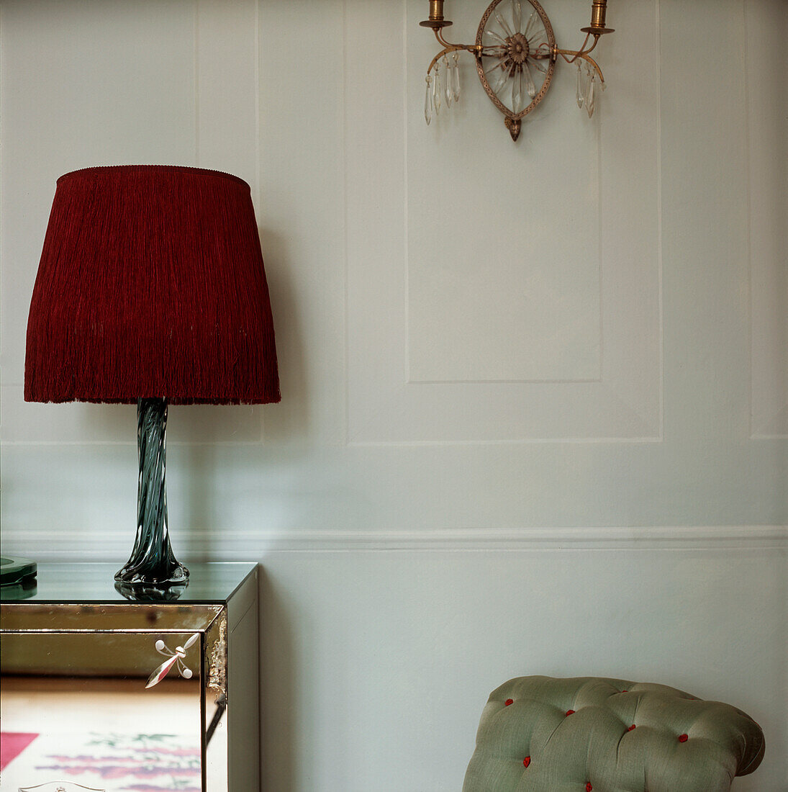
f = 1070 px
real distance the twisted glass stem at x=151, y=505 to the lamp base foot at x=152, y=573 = 0.11 meters
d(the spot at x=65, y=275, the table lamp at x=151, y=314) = 0.15 meters
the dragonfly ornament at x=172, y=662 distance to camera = 1.59 meters
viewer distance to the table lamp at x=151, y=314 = 1.57 meters
